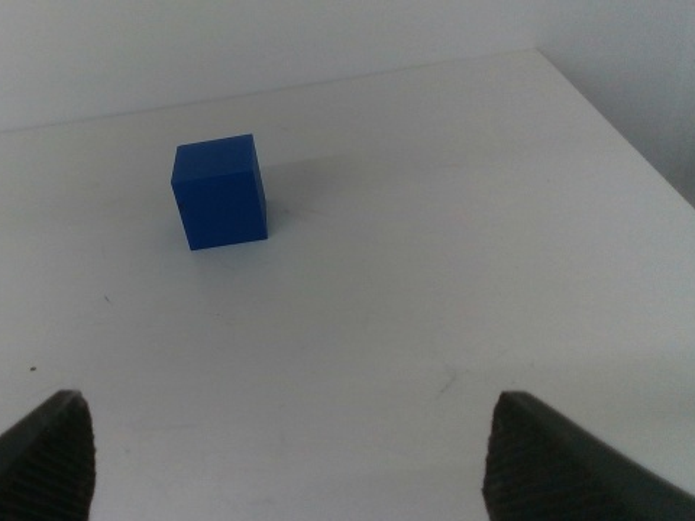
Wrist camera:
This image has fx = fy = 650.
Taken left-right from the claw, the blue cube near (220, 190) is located 3 cm left.
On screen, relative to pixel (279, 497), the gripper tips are higher.
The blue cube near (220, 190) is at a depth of 40 cm.
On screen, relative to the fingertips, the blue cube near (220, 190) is higher.
